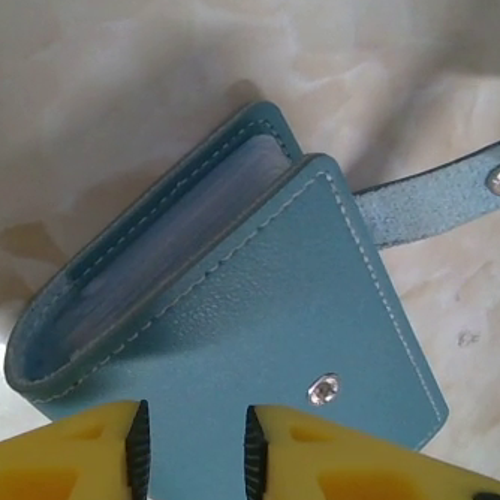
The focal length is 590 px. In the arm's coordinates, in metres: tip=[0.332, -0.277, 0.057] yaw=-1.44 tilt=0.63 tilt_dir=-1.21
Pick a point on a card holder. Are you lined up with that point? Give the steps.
Card holder: at (235, 292)
Going straight down, the gripper lands at: (152, 387)
Offset right in the picture ≈ 0.016 m
Offset up in the picture ≈ 0.016 m
Picture right, in the arm's axes = (cos(yaw), sin(yaw)) = (cos(-1.44), sin(-1.44)) = (0.130, -0.991)
Picture up, in the arm's axes = (-sin(yaw), cos(yaw)) = (0.991, 0.130)
Move = offset right × picture right + offset up × picture up = 0.016 × (0.130, -0.991) + 0.016 × (0.991, 0.130) = (0.018, -0.014) m
Goal = tip + move = (0.332, -0.277) + (0.018, -0.014) = (0.350, -0.291) m
Length of the move = √(0.018² + (-0.014)²) = 0.023 m
Lined up (within 0.02 m)? 0.023 ≥ 0.02, so no
